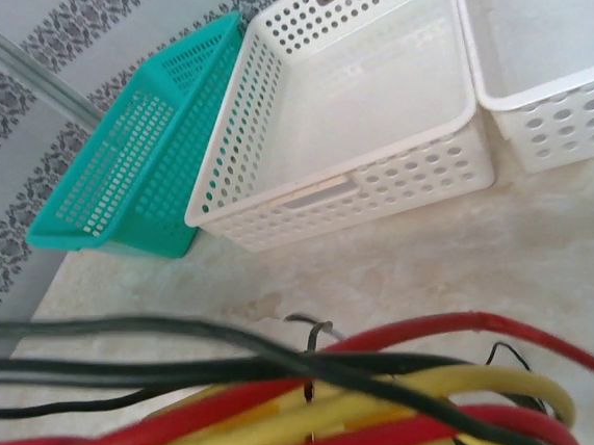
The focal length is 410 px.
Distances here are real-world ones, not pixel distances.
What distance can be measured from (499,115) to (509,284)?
0.103 meters

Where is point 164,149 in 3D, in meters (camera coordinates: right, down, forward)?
(-0.141, -0.078, 0.440)

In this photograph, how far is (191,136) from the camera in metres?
0.473

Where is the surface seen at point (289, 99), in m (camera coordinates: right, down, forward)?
(-0.009, -0.160, 0.531)

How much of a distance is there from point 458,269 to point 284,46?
0.415 meters

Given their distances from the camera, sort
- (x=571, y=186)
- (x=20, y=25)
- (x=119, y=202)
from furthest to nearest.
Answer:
(x=20, y=25), (x=119, y=202), (x=571, y=186)

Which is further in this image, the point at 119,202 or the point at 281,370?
the point at 119,202

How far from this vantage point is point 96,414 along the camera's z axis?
43.6 centimetres

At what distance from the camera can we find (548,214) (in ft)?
0.844

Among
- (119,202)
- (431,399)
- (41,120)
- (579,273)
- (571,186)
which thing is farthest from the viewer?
(41,120)

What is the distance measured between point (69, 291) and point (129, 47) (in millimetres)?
417

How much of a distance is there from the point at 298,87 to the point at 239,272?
26.3 cm

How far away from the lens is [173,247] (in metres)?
0.474

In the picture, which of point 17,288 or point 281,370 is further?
point 17,288

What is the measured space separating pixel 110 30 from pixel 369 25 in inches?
17.36

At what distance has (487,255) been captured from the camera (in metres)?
0.268

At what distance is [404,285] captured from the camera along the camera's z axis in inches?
11.61

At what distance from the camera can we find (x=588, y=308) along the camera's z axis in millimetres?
218

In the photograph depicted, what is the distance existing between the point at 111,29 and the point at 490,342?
722 millimetres

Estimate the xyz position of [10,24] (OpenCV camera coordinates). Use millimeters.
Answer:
(-493, -342, 711)

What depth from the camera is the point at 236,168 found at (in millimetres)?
431

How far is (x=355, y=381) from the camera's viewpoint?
74mm

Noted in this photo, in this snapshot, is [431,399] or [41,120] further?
[41,120]
